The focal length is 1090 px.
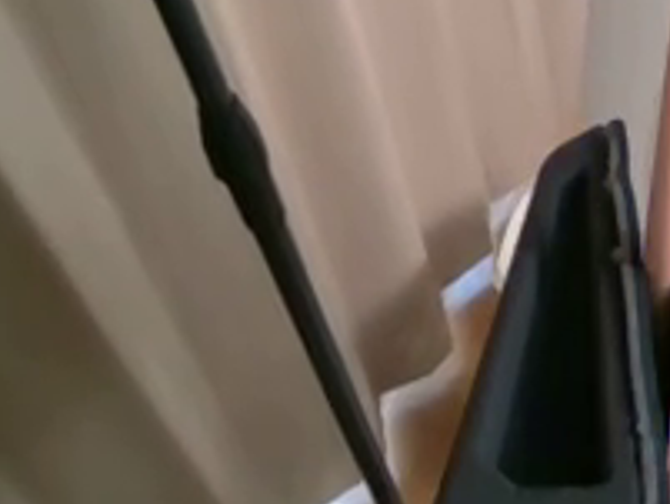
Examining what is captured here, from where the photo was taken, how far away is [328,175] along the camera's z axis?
1.14 meters

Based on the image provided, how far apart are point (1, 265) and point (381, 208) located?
0.50 m

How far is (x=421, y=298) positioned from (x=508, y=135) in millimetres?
257

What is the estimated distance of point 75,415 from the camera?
971 mm

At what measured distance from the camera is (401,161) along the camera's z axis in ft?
4.10

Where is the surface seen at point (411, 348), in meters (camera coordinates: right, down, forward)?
(0.107, 0.124, 1.421)

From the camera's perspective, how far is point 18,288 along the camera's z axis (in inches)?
33.79

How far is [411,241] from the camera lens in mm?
1322

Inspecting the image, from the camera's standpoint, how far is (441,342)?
148.1 centimetres

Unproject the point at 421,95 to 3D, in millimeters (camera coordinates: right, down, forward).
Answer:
(103, -180, 1227)

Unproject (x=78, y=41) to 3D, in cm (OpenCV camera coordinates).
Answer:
(-17.8, -15.4, 82.8)

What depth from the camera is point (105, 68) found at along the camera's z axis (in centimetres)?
85.7

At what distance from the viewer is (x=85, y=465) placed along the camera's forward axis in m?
1.02

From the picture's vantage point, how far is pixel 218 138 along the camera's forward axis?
646 millimetres
